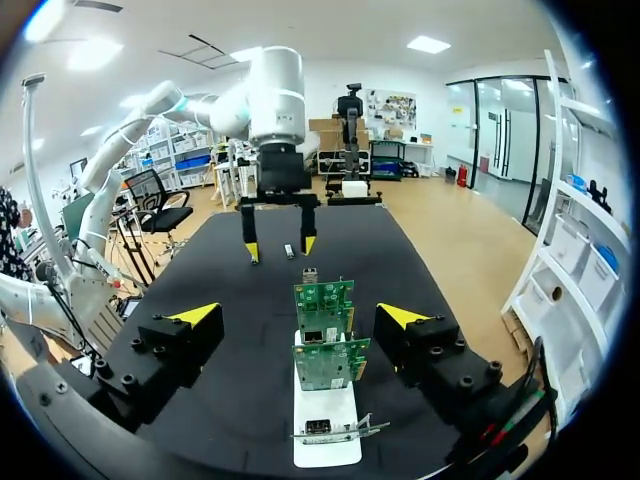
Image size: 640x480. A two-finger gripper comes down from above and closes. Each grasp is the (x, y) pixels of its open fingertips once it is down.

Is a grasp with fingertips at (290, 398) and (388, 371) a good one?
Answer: No

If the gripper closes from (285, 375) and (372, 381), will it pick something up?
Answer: No

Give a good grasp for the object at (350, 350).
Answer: [[288, 361], [371, 355]]

